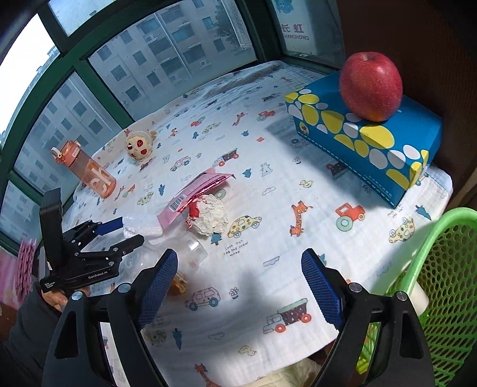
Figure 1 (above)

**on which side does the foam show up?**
Left

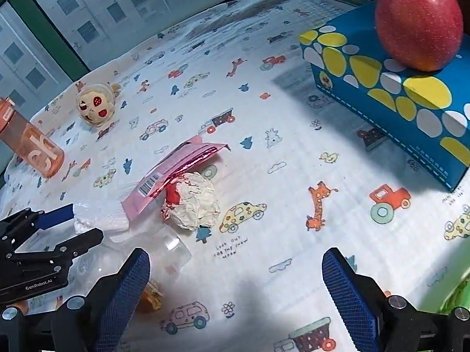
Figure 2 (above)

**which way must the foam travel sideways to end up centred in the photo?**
Right

